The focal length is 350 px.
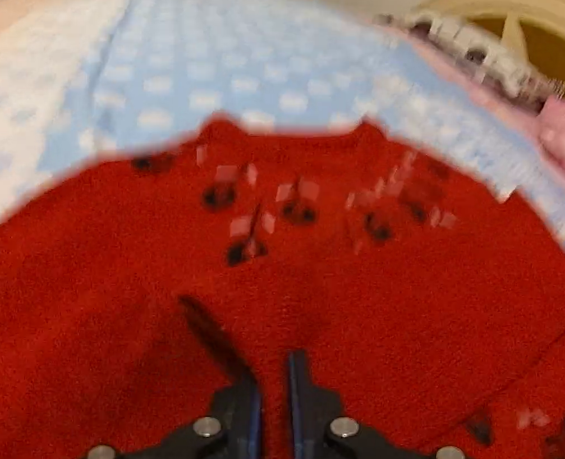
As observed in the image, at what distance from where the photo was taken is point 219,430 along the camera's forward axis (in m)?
0.07

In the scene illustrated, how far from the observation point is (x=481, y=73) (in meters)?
0.83

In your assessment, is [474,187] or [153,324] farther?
[474,187]

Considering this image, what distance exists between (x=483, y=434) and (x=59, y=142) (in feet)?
1.01

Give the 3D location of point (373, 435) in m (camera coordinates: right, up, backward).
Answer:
(0.022, -0.048, -0.069)

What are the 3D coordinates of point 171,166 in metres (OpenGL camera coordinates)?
(-0.066, 0.039, -0.195)

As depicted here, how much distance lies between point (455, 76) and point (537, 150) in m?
0.30

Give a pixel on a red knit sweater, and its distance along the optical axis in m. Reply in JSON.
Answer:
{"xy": [343, 284], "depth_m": 0.157}

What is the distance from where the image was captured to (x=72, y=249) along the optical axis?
0.14 meters

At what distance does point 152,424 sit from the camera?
3.86 inches

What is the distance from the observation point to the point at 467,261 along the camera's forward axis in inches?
7.74

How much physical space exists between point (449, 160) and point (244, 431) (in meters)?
0.34

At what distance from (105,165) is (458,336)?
0.21 meters

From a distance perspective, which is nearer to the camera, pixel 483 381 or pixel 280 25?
pixel 483 381

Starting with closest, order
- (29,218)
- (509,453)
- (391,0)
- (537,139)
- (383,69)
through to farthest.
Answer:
(509,453), (29,218), (383,69), (537,139), (391,0)

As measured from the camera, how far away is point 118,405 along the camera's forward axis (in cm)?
9.8

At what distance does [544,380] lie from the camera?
143 millimetres

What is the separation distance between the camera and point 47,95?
241 mm
